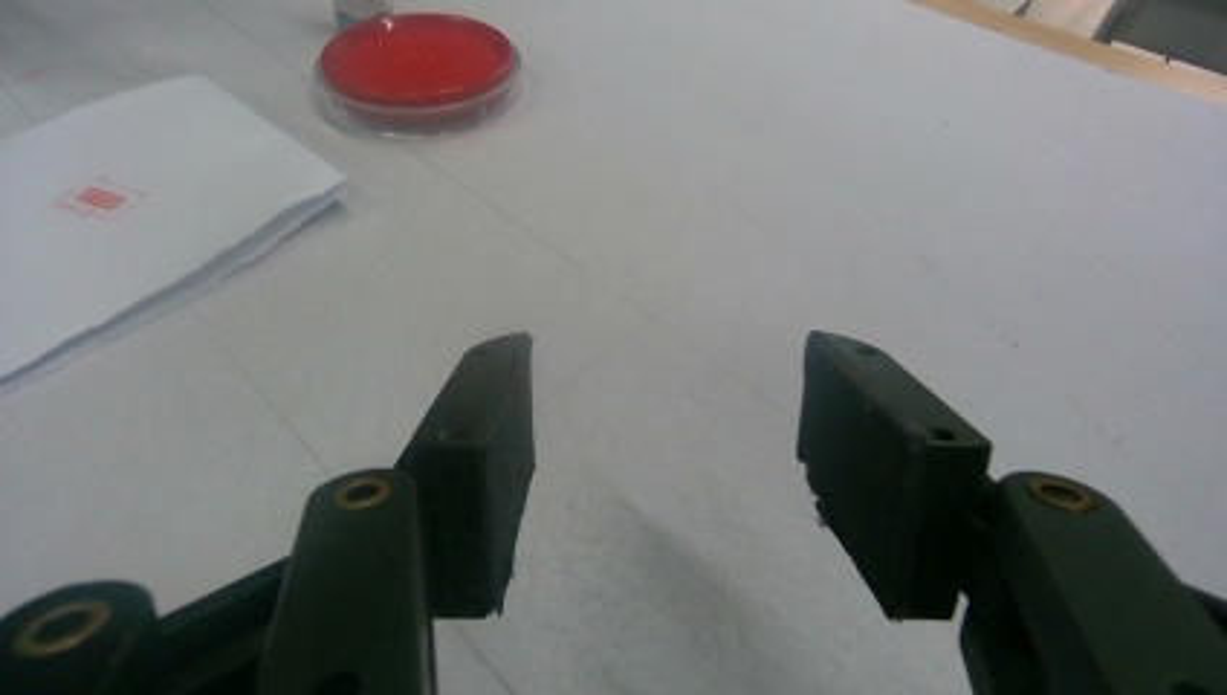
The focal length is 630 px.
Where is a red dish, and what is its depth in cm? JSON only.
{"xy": [415, 70], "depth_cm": 24.4}
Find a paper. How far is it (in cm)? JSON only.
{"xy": [160, 183], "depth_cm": 19.9}
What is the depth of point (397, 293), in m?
0.184
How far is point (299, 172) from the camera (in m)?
0.203
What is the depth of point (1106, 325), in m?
0.192
